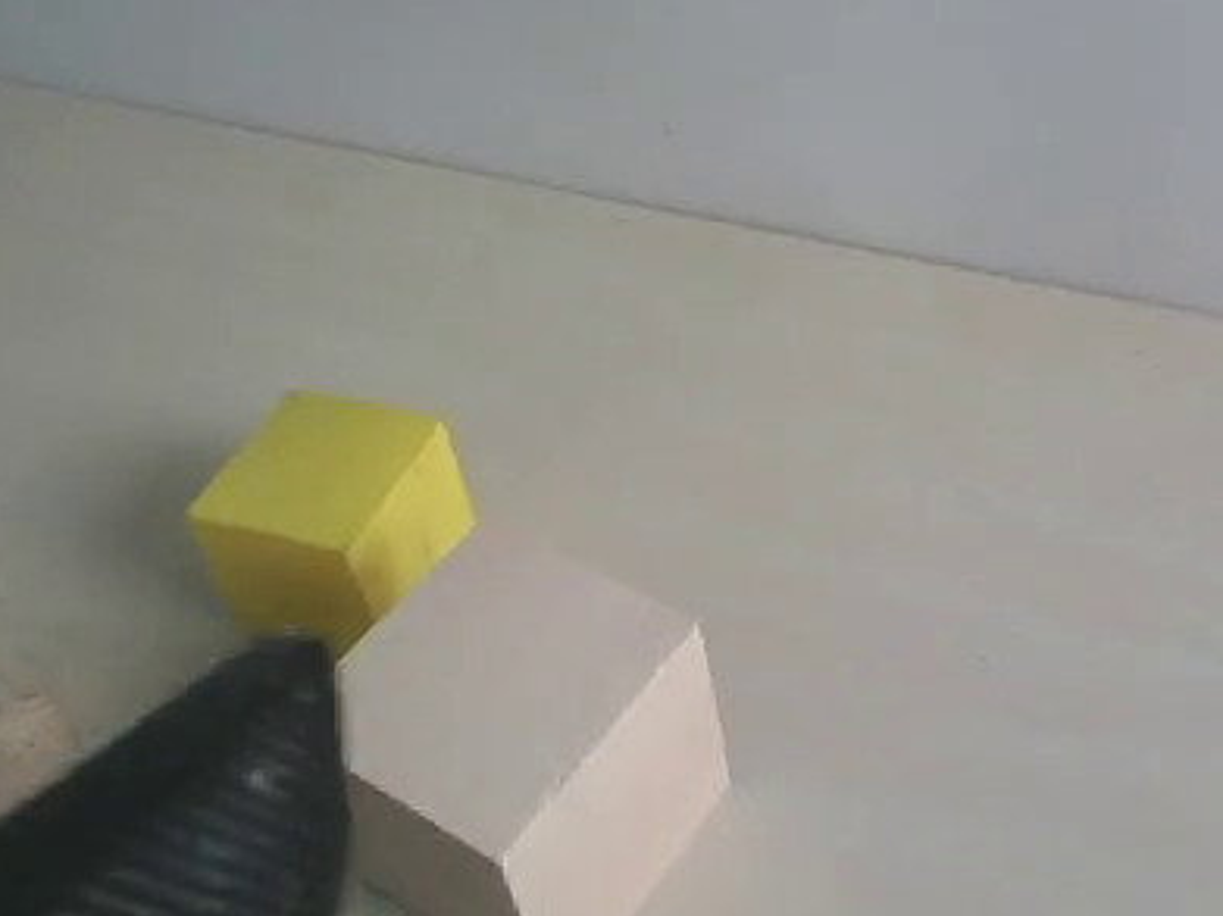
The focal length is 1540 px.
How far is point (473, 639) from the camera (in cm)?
41.9
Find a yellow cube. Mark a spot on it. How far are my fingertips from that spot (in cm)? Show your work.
Where the fingertips would meet: at (851, 741), depth ≈ 12.0 cm
Yellow cube: at (339, 504), depth ≈ 48.1 cm
Forward = object depth - fingertip depth = 48.1 - 12.0 = 36.1 cm
Right of the fingertips ≈ -15.5 cm
Down from the fingertips ≈ 2.7 cm
Distance = √(forward² + right² + down²) = √(36.1² + (-15.5)² + 2.7²) = 39.4 cm
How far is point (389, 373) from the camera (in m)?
0.61
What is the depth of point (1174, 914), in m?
0.43
